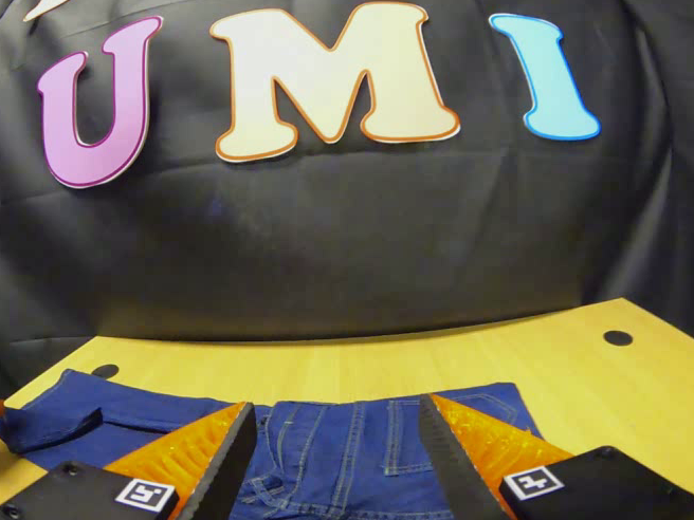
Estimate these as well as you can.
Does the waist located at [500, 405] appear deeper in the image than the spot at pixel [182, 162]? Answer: no
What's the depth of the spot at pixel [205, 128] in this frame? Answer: approximately 44.8 centimetres
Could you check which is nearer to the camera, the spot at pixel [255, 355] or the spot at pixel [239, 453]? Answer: the spot at pixel [239, 453]
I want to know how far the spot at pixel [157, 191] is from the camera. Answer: approximately 46.8 centimetres
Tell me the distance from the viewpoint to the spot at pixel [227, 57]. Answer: approximately 42.7 centimetres
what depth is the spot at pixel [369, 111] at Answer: approximately 44.8 centimetres
